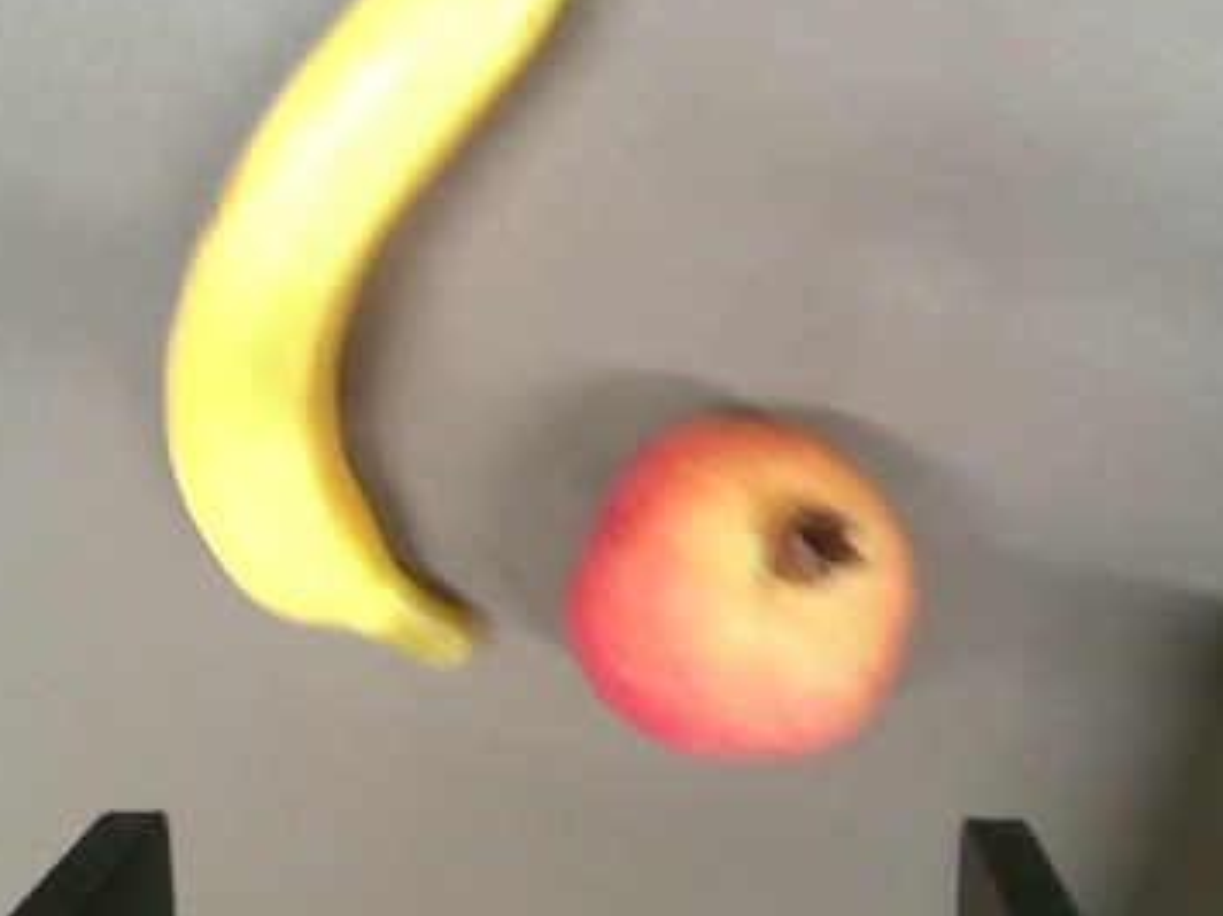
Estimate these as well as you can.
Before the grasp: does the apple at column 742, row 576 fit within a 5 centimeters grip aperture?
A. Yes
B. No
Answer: B.
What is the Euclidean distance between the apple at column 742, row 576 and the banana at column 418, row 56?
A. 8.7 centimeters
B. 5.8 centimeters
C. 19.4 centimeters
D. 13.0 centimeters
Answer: D.
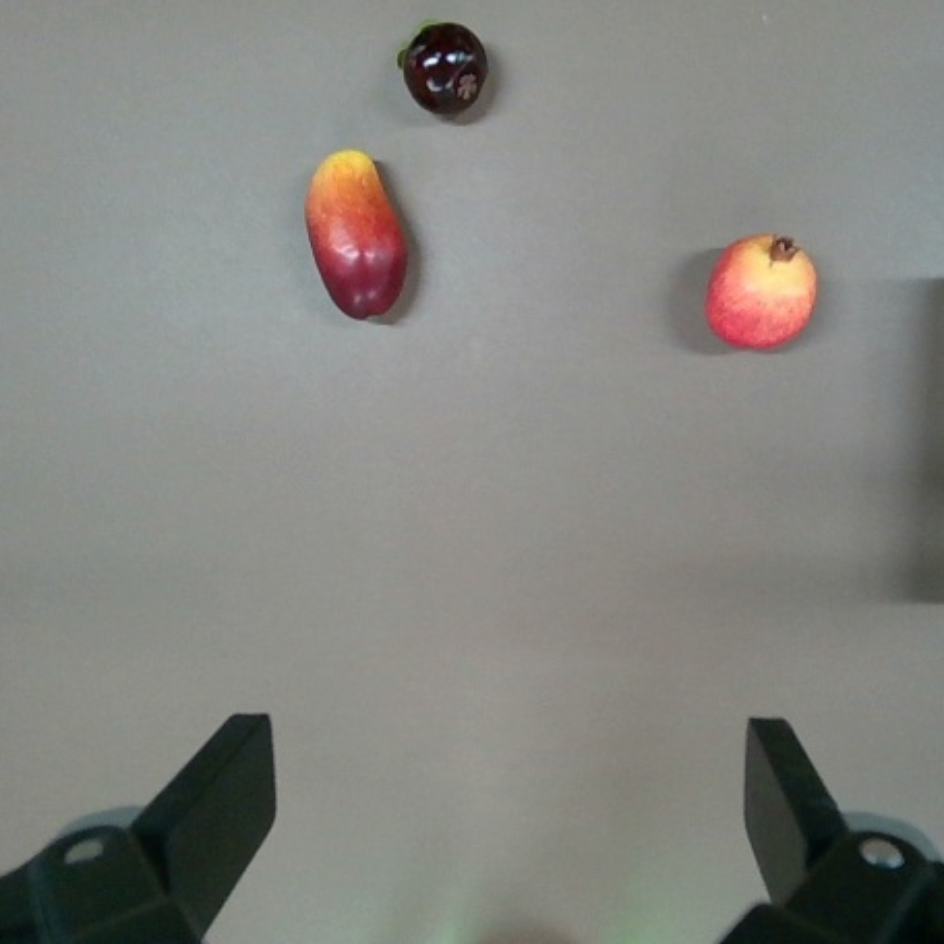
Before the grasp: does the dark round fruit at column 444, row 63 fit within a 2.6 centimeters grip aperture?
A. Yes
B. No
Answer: B.
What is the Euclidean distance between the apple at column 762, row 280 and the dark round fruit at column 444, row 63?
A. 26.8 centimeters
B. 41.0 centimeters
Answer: A.
